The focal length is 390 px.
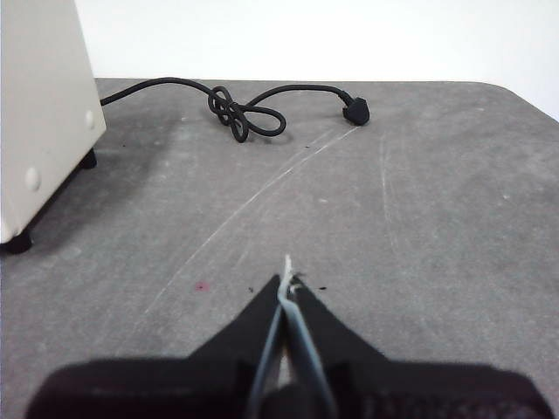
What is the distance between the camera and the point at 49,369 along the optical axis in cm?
22.8

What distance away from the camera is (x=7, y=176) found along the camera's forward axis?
0.890ft

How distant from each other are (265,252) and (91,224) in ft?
0.52

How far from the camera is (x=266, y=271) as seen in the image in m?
0.30

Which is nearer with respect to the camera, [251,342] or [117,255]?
[251,342]

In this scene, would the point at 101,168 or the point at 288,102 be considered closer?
the point at 101,168

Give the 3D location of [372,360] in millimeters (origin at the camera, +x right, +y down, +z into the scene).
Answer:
(17, 30, 76)

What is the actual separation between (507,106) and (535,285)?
1.373 feet

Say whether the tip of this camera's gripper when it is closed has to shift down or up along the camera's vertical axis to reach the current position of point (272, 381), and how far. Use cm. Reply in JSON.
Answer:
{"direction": "down", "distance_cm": 1.7}

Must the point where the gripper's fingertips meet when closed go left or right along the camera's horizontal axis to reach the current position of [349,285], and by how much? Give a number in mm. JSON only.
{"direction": "right", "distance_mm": 47}

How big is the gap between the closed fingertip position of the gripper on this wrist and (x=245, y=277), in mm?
166

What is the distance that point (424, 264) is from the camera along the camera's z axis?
30.8cm

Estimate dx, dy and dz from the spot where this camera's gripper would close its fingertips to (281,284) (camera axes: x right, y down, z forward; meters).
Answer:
(-0.001, -0.003, -0.016)

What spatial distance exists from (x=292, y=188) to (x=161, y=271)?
159 millimetres

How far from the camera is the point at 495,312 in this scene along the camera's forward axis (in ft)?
0.88

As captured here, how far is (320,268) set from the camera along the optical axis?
11.92 inches

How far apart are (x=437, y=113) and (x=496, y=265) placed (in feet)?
1.11

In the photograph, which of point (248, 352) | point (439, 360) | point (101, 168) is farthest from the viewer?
point (101, 168)

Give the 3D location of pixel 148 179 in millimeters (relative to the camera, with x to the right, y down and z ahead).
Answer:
(-144, -30, 412)

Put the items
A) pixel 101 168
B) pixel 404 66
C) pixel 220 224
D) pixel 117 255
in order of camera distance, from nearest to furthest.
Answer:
pixel 117 255, pixel 220 224, pixel 101 168, pixel 404 66

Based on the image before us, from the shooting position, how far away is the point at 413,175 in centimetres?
42.6

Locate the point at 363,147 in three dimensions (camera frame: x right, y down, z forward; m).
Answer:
(0.096, -0.076, 0.487)

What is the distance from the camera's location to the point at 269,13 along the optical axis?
65.7 cm

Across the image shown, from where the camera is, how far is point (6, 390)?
0.710 feet

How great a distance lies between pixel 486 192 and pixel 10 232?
41.6cm

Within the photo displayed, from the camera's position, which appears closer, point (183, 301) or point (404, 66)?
point (183, 301)

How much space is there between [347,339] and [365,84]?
676 millimetres
